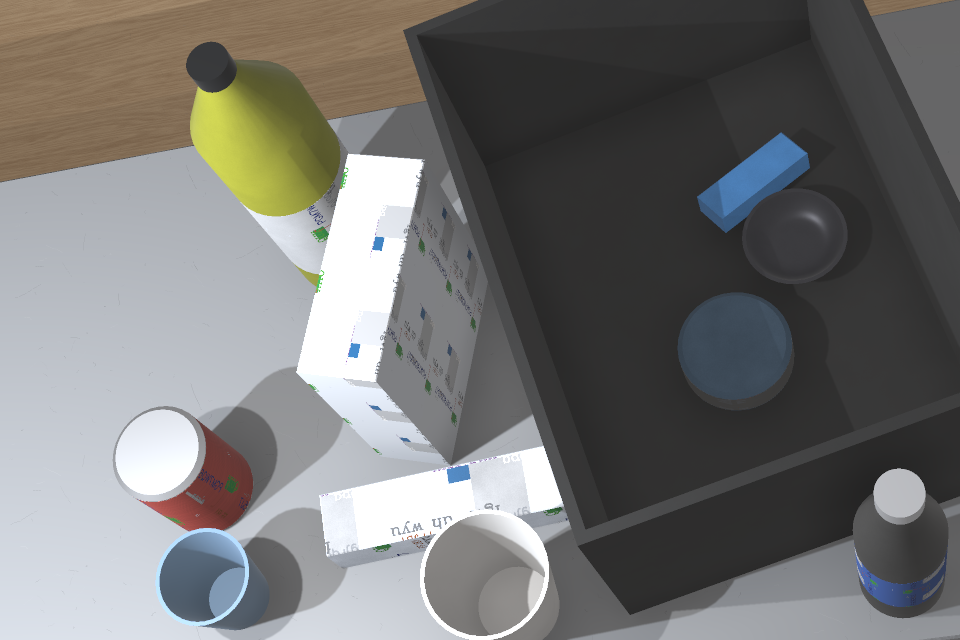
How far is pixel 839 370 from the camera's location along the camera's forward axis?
129.7 centimetres

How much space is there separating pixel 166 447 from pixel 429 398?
0.20 m

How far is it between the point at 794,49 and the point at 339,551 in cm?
54.3

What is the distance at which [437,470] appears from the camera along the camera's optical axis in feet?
4.27

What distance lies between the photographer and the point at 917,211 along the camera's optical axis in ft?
3.97

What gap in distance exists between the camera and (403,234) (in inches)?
46.87

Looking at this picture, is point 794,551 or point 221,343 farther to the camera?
point 221,343

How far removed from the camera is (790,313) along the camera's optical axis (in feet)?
4.34

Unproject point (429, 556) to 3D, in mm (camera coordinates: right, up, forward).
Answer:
(-35, -165, 1208)

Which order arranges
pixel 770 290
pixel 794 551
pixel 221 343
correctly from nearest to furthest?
pixel 794 551 → pixel 770 290 → pixel 221 343

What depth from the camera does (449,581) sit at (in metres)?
1.24

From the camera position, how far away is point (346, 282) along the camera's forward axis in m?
1.19

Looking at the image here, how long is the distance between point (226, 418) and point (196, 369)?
53mm

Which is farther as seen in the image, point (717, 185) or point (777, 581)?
point (717, 185)

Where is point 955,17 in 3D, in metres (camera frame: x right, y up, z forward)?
(0.380, 0.242, 1.380)

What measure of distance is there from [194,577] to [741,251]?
493mm

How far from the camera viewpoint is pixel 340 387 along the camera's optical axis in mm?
1188
